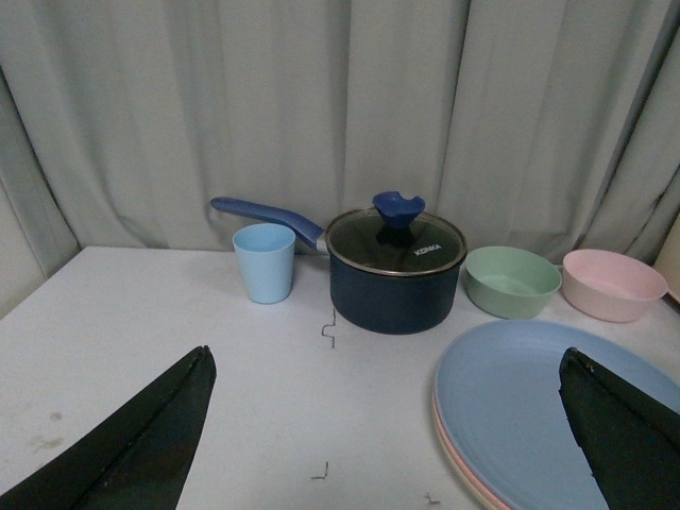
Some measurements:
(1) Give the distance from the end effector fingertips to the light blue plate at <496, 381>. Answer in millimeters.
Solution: 374 millimeters.
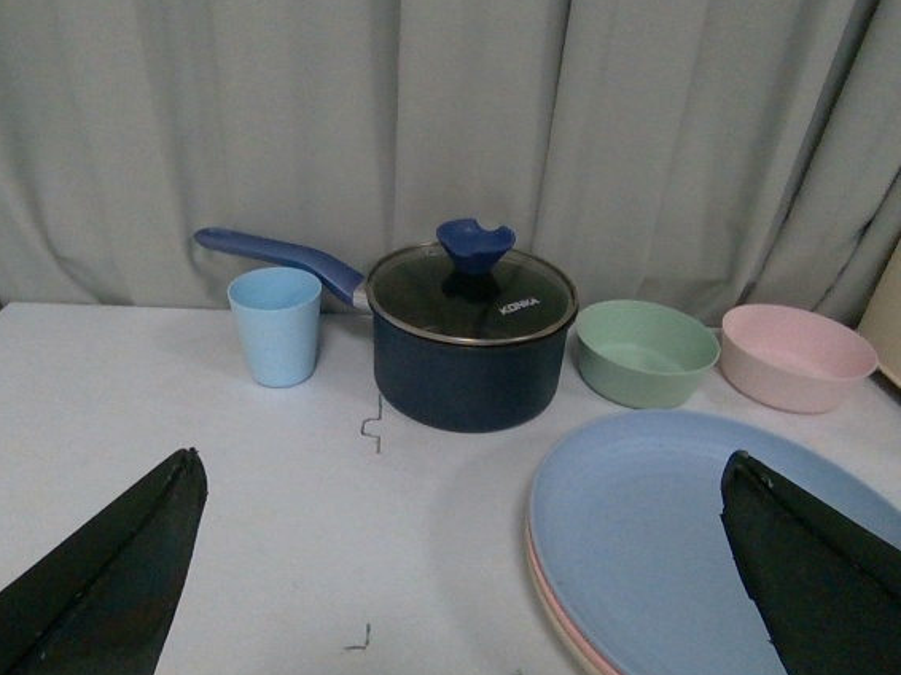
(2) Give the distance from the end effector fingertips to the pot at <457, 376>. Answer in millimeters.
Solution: 370 millimeters.
